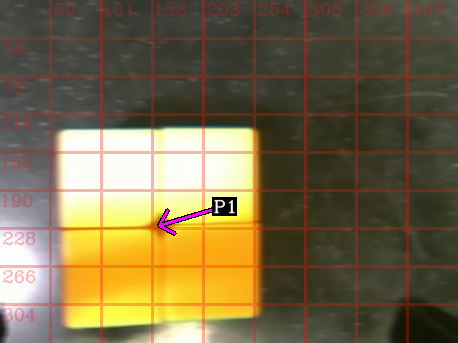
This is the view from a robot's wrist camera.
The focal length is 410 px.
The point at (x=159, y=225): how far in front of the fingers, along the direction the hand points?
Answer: 1.3 cm
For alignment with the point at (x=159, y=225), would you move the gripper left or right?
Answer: left
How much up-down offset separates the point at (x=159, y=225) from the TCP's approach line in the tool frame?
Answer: up by 1.3 cm
